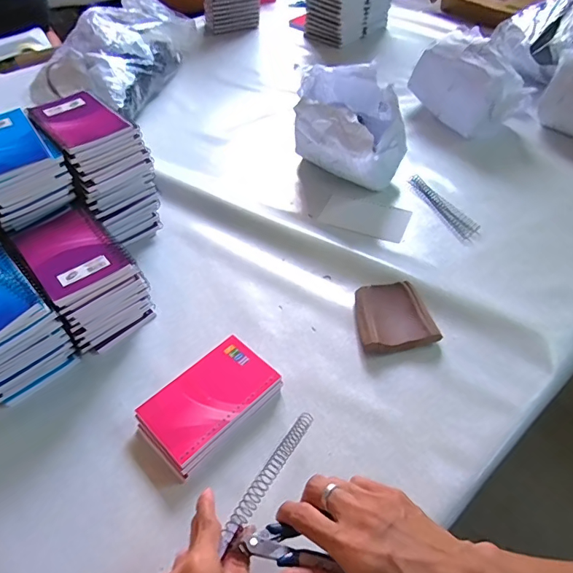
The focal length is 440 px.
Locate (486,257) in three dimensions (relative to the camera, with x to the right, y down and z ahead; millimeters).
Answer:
(276, -40, 601)

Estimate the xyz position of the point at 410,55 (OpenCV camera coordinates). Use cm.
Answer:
(29.7, -55.1, 104.1)

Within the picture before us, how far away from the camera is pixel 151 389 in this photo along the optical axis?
0.481 m

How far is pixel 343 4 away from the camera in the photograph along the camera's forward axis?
1082 mm

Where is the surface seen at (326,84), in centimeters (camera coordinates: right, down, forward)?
(6.9, -35.0, 75.4)

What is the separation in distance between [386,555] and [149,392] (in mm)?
304

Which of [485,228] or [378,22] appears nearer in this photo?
[485,228]

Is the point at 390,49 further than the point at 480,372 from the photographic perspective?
Yes

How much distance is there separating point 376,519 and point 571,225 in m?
0.573

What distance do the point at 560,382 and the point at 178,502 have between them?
1.354ft

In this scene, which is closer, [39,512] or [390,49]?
[39,512]

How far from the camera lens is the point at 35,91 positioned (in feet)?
2.863

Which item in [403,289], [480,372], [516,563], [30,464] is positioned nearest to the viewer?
[516,563]

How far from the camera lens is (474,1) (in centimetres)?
117.2

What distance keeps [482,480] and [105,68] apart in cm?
89.2

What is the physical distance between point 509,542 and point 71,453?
1.224 metres

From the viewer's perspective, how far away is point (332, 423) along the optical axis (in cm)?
44.6

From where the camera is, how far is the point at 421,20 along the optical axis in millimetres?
1239

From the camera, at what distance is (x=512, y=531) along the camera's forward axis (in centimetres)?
118.8

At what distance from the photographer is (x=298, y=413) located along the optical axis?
1.493 ft

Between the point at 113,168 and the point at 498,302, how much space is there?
509 millimetres

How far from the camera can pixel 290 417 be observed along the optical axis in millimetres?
455

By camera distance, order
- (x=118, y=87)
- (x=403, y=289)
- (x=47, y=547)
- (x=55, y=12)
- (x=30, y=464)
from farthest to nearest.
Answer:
(x=55, y=12), (x=118, y=87), (x=403, y=289), (x=30, y=464), (x=47, y=547)
